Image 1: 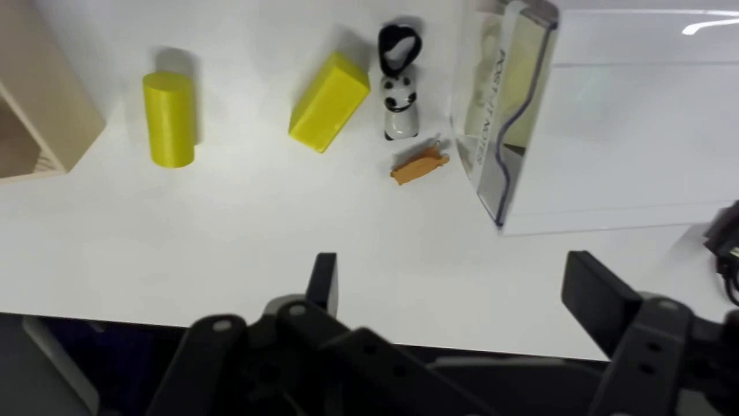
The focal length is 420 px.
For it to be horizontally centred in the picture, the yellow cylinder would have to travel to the right.
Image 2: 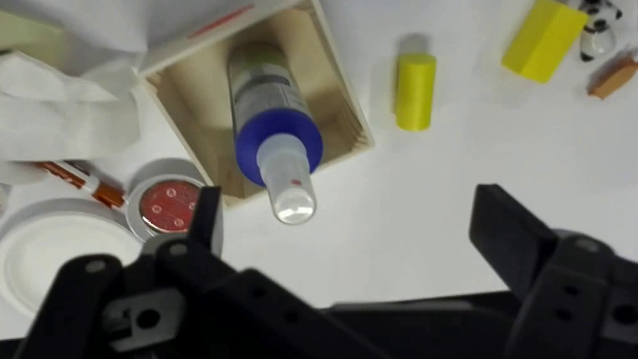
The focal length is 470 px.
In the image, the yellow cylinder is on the right.
